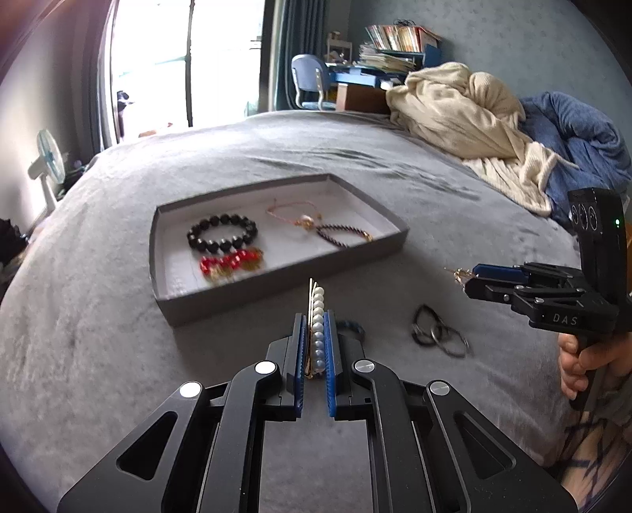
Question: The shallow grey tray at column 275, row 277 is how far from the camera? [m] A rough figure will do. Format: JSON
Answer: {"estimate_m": 0.21}

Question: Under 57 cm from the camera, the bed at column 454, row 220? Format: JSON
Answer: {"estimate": true}

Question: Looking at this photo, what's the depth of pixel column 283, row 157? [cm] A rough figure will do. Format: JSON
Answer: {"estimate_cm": 55}

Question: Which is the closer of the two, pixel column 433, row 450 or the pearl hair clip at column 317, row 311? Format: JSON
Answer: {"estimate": "pixel column 433, row 450"}

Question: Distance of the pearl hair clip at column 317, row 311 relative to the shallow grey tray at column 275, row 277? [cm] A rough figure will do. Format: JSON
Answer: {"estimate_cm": 9}

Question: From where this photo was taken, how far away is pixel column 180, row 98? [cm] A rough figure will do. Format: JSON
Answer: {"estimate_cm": 187}

